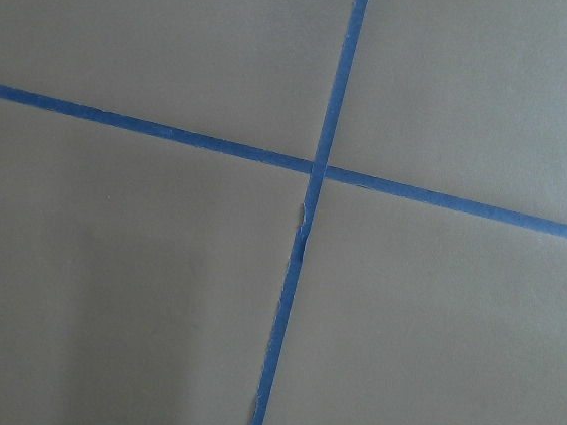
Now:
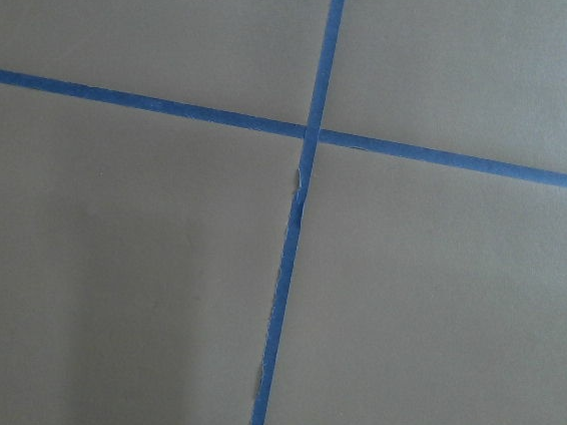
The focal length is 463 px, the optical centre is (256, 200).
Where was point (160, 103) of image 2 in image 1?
[172, 132]
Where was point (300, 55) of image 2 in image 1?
[310, 93]
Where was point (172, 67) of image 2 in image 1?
[186, 97]
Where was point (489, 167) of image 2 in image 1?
[490, 213]
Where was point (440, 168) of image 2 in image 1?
[442, 211]
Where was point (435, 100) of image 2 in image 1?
[440, 144]
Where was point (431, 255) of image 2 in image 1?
[429, 296]
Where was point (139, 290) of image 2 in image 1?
[139, 314]
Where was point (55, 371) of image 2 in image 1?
[50, 391]
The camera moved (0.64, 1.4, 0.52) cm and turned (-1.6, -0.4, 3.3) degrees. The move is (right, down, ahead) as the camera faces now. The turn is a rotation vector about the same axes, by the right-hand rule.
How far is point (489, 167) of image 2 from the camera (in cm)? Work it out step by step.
Same point in image 1: (490, 213)
Lens distortion: small
Without the rotation = (490, 213) rotated by (1.6, 0.4, -3.3) degrees = (494, 186)
Parallax in y = 186 - 167 = 19 px
Pixels from centre = 186 - 200 = -14 px
Depth = (focal length × move down - pixels from centre × move ahead) / parallax = (463 × 1.4 - (-14) × 0.52) / 19 = (648.2 - (-7.28)) / 19 = 655.48 / 19 = 34.5 cm
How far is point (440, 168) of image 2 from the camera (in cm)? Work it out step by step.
Same point in image 1: (442, 211)
Lens distortion: small
Without the rotation = (442, 211) rotated by (1.6, 0.4, -3.3) degrees = (446, 187)
Parallax in y = 187 - 168 = 19 px
Pixels from centre = 187 - 200 = -13 px
Depth = (focal length × move down - pixels from centre × move ahead) / parallax = (463 × 1.4 - (-13) × 0.52) / 19 = (648.2 - (-6.76)) / 19 = 654.96 / 19 = 34.5 cm
